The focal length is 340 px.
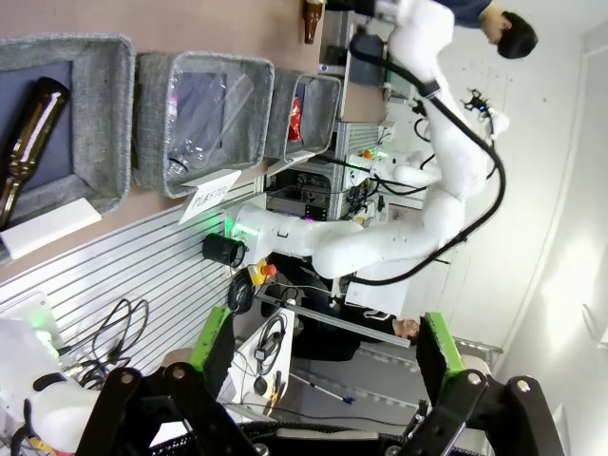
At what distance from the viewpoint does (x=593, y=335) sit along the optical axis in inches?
80.18

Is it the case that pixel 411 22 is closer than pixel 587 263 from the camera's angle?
Yes

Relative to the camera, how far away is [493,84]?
2949 mm

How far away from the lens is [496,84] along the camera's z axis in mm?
2937

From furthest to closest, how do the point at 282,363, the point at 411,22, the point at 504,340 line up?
the point at 504,340
the point at 282,363
the point at 411,22

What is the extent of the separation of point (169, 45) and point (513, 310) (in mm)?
4316

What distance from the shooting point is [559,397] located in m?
2.24

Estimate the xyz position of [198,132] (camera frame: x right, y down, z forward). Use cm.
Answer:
(-20.3, -19.3, 62.2)

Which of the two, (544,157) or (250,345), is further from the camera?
(544,157)

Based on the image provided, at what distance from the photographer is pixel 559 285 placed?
9.277 feet

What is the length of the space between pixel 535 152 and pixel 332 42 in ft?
7.68

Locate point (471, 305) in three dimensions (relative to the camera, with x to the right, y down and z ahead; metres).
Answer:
(2.033, 0.877, 3.784)

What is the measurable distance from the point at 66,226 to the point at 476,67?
12.307ft

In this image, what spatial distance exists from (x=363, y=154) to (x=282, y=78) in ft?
6.49

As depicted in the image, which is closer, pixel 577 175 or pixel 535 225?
pixel 577 175

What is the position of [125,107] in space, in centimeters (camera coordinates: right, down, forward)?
(-21.7, -15.3, 36.3)

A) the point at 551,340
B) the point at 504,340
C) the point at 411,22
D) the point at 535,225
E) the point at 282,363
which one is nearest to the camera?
the point at 411,22

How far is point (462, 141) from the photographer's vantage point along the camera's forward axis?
0.68m

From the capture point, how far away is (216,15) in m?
0.56

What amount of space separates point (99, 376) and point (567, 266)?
3739 mm

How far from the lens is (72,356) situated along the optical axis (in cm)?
56.8

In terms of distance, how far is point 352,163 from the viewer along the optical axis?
2.37 metres

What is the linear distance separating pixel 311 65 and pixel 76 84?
778 millimetres
